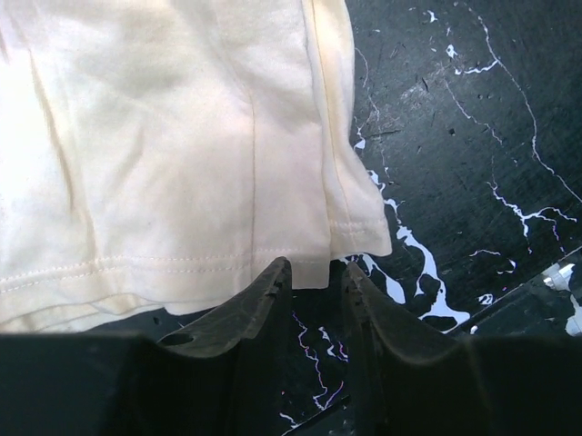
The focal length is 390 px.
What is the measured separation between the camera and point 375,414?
0.223 ft

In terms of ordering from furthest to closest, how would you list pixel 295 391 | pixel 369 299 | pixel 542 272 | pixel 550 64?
1. pixel 295 391
2. pixel 542 272
3. pixel 550 64
4. pixel 369 299

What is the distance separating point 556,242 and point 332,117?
0.113m

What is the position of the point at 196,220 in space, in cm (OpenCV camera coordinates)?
(-3.3, 0.1, 14.3)

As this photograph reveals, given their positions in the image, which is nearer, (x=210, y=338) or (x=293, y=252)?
(x=210, y=338)

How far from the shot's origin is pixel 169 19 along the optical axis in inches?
4.88

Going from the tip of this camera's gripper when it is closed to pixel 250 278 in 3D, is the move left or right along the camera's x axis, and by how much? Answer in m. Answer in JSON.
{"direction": "left", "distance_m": 0.025}

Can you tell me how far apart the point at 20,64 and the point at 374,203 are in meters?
0.123

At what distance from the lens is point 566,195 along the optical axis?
152 mm

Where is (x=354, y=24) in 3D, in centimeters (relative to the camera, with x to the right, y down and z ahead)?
(2.1, -6.5, 13.0)

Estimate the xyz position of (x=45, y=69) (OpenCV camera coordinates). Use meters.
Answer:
(-0.076, -0.046, 0.128)

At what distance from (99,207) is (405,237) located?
0.116m

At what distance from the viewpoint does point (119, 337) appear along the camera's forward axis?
1.37 inches

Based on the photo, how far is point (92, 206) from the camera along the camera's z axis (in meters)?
0.144

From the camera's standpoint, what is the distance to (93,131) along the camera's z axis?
136mm

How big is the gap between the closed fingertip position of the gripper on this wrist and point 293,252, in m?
0.010

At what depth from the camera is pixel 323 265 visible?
0.156 m

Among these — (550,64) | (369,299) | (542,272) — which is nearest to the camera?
(369,299)

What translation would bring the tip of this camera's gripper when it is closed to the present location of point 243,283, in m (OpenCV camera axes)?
(-0.027, 0.006, 0.003)

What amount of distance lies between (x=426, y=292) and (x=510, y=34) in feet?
0.345

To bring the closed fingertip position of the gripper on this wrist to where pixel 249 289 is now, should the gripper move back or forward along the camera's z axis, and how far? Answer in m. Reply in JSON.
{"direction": "back", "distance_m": 0.038}

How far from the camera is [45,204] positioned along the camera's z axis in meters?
0.142

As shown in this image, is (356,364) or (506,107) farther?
(506,107)

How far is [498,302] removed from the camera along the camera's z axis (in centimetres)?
17.0

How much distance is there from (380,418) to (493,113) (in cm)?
12.2

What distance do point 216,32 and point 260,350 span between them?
0.096m

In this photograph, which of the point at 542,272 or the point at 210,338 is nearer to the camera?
the point at 210,338
